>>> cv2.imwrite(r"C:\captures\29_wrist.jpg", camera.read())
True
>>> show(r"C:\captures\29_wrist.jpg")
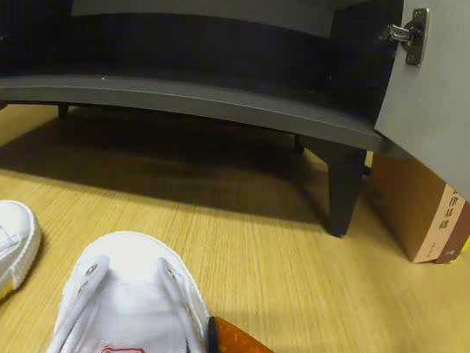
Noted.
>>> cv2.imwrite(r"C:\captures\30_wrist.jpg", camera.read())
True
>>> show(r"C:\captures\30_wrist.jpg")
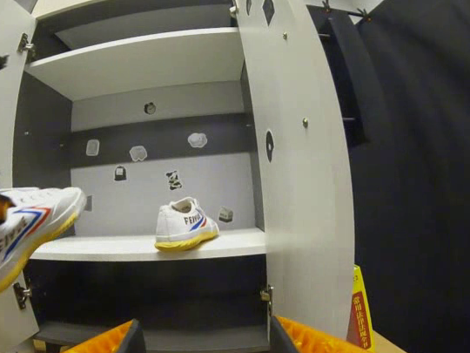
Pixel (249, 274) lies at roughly 70.4 centimeters from the camera.
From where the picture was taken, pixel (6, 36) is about 35.2 centimeters away.
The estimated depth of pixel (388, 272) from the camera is 88.2 centimeters.
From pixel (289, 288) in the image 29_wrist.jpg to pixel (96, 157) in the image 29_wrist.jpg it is 31.5 centimeters.
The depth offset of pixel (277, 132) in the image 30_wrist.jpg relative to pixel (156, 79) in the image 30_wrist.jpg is -38.4 centimeters.
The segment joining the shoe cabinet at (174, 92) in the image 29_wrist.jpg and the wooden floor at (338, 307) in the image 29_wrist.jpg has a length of 25.3 centimeters.
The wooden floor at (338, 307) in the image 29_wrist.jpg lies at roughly 20.9 centimeters from the camera.
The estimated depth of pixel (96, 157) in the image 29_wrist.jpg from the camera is 35.9 centimeters.
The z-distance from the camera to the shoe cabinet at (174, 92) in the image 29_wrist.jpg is 21.7 centimeters.
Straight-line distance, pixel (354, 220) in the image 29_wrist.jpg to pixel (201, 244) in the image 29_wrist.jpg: 21.4 centimeters.
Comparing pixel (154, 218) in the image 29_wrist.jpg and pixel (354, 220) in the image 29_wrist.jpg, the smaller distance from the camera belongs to pixel (154, 218) in the image 29_wrist.jpg.
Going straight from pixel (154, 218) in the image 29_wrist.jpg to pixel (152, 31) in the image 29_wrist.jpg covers 39.1 centimeters.
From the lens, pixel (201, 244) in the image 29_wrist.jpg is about 25.5 centimeters away.
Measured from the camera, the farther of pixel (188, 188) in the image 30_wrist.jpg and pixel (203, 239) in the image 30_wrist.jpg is pixel (188, 188) in the image 30_wrist.jpg.
